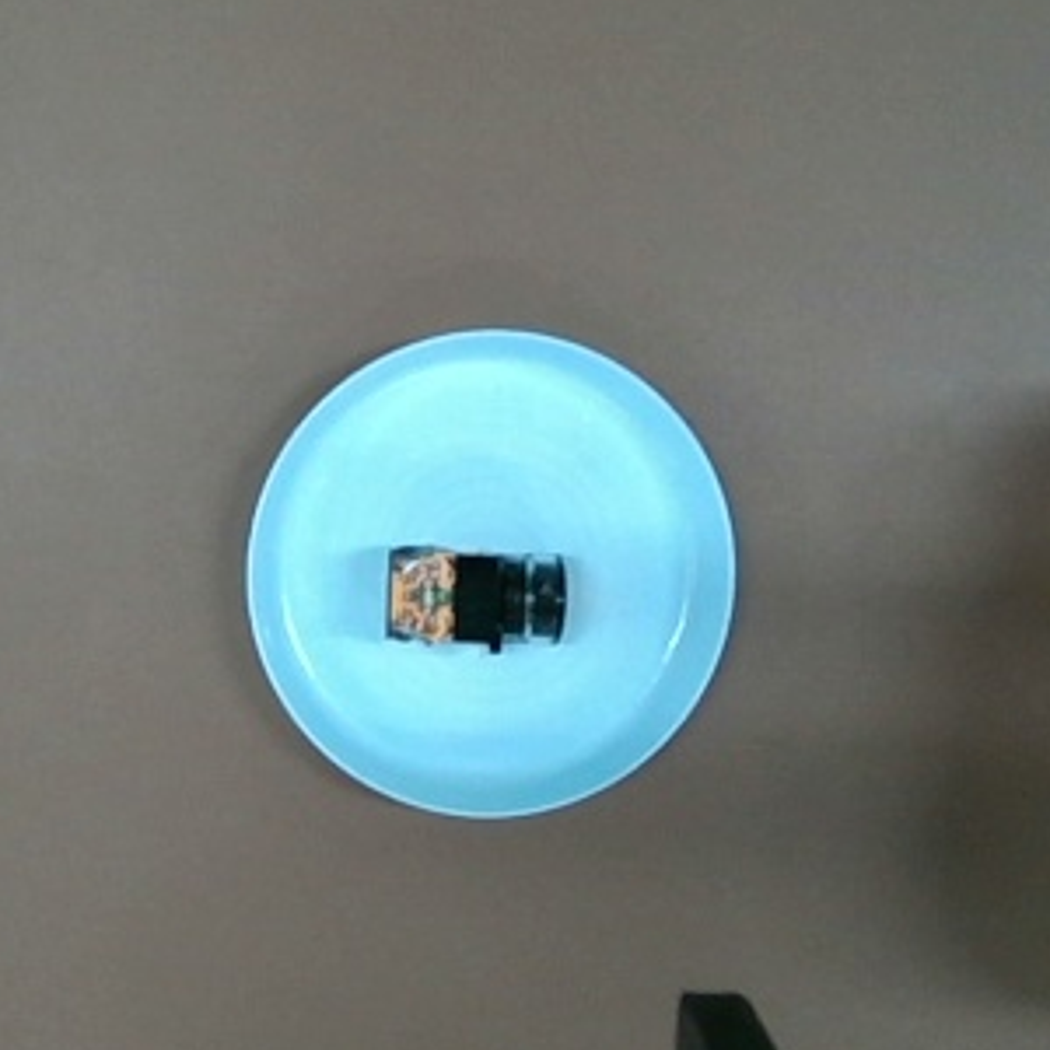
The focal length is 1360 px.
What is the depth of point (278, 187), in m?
0.520
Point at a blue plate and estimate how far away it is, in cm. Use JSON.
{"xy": [509, 442], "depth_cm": 52.6}
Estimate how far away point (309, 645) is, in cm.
52.8
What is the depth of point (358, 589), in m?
0.529
